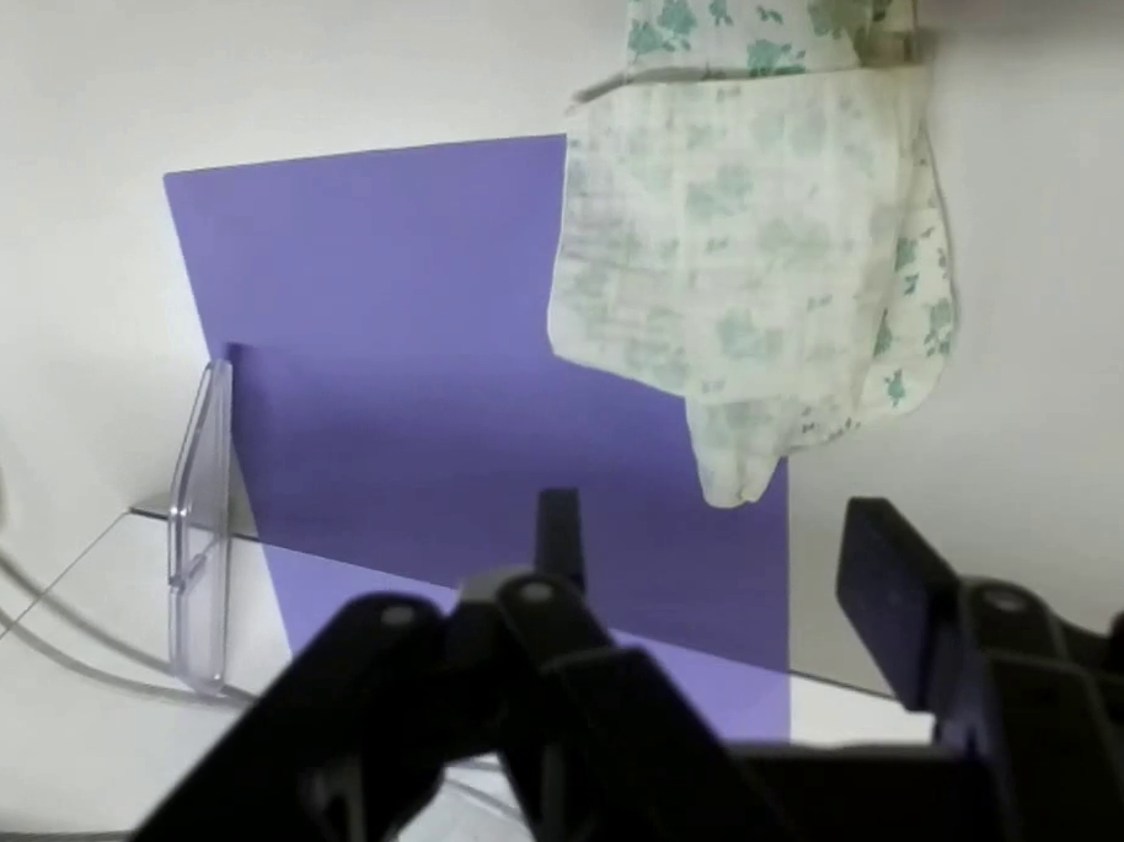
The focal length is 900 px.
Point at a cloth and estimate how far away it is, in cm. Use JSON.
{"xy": [753, 287], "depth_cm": 35.4}
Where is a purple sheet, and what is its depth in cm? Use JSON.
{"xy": [370, 256], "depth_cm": 38.8}
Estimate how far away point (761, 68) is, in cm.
34.4
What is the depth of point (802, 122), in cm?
34.8
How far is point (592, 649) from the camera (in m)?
0.112
